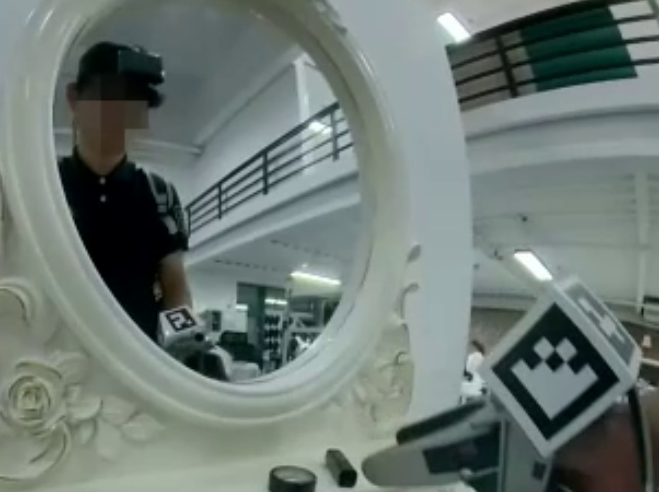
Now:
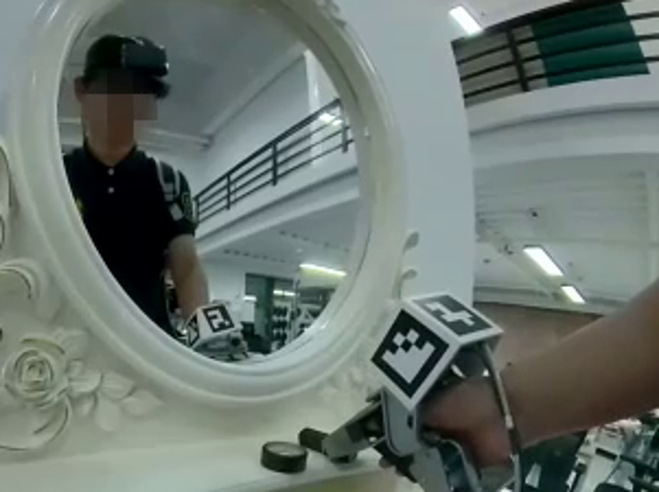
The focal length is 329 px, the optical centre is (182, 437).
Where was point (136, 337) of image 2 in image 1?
[137, 359]
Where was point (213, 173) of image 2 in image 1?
[204, 183]
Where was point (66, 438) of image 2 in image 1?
[65, 466]
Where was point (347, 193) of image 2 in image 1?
[338, 201]
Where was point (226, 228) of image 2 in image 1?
[217, 238]
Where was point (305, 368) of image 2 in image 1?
[311, 387]
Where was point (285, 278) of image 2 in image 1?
[277, 287]
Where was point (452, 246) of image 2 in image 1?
[450, 257]
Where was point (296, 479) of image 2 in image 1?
out of view
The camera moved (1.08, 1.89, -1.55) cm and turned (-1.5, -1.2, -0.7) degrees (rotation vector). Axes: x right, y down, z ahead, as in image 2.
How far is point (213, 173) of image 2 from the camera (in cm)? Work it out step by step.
In image 1: (204, 183)
Lens distortion: too large to triangulate
Depth by eye: about 429.2 cm
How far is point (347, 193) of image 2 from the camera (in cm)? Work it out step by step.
In image 1: (338, 201)
Lens distortion: too large to triangulate
Depth by eye: about 253.9 cm
